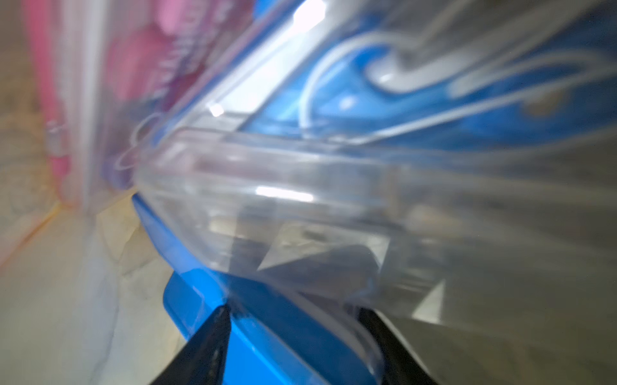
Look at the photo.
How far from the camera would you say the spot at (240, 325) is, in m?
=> ~0.086 m.
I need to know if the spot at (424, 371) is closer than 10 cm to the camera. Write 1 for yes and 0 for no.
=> 1
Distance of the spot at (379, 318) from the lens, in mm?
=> ~66 mm.
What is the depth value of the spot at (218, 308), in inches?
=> ~3.3 in.
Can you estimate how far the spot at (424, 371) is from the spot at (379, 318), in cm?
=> ~1.5 cm.
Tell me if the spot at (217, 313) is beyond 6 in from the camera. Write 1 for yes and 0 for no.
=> 0
